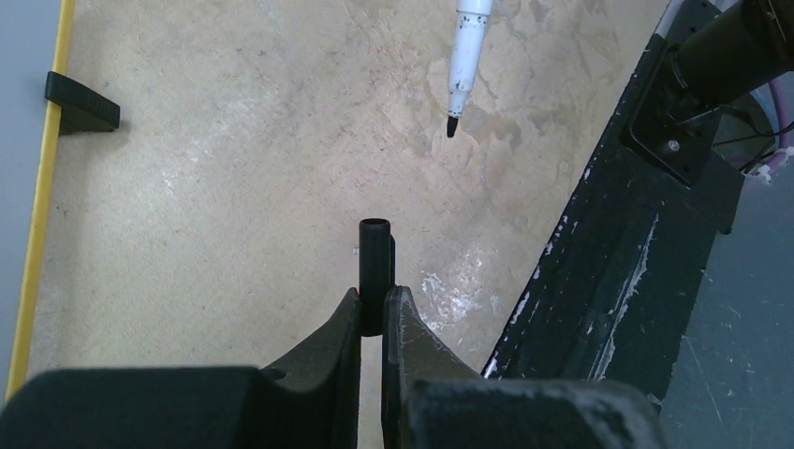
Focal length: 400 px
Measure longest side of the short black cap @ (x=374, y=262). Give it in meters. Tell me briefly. The maximum extent of the short black cap @ (x=374, y=262) is roughly 0.039 meters.
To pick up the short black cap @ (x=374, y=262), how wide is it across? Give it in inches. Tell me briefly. The width of the short black cap @ (x=374, y=262) is 0.5 inches.
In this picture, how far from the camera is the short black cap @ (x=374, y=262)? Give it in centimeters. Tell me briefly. The camera sees the short black cap @ (x=374, y=262) at a depth of 13.5 centimeters.
